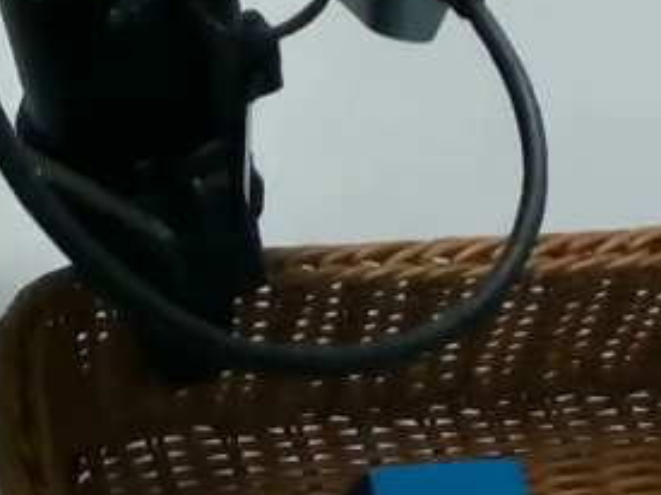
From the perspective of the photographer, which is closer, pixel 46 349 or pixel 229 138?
pixel 229 138

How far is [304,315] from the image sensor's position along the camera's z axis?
0.47m

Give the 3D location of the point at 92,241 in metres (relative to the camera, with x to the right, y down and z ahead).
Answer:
(-0.060, -0.002, 0.369)

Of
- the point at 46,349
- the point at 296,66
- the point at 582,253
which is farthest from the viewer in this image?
the point at 296,66

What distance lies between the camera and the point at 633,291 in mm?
520

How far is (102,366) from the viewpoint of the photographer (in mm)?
461

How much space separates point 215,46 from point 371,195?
22.0cm

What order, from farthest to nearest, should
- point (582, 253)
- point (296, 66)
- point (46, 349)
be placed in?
1. point (296, 66)
2. point (582, 253)
3. point (46, 349)

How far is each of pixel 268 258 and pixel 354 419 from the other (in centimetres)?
8.7

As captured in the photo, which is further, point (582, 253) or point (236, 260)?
point (582, 253)

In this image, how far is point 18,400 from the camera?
1.367 ft

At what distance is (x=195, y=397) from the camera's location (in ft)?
1.60

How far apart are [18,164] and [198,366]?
0.445 feet

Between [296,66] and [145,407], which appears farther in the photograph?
[296,66]

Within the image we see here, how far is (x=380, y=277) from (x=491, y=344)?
0.208ft

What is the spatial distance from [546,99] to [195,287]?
26.5 cm

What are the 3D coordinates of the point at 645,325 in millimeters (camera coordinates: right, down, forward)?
(112, 29, 537)

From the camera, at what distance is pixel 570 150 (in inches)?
24.26

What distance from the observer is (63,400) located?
0.46 metres

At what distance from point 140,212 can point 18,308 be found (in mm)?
73

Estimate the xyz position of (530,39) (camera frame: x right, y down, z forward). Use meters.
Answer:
(0.083, -0.086, 0.638)

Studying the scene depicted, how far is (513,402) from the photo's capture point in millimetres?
540

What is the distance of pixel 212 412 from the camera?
1.624ft
